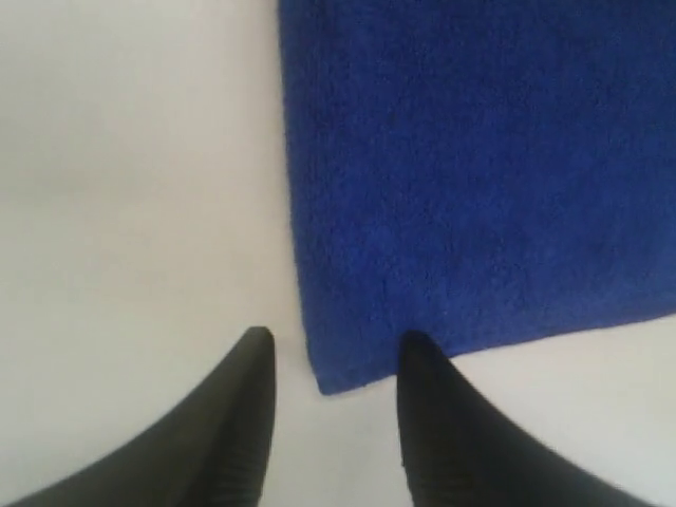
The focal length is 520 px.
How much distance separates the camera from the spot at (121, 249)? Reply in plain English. The camera is 12.3 cm from the spot at (121, 249).
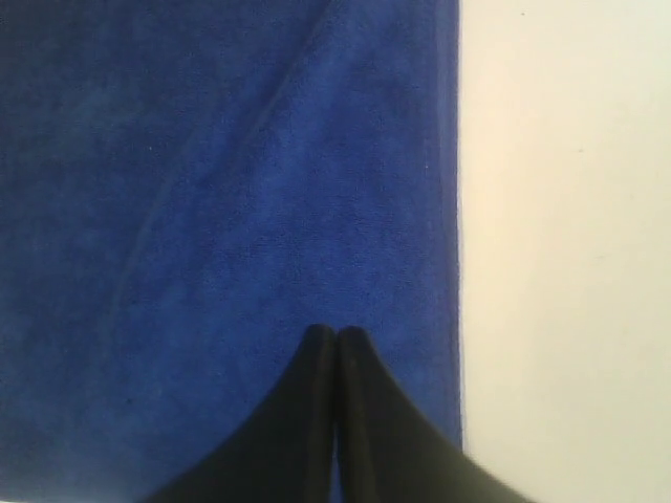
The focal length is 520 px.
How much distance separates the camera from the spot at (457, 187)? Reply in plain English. The camera is 22.7 cm from the spot at (457, 187).
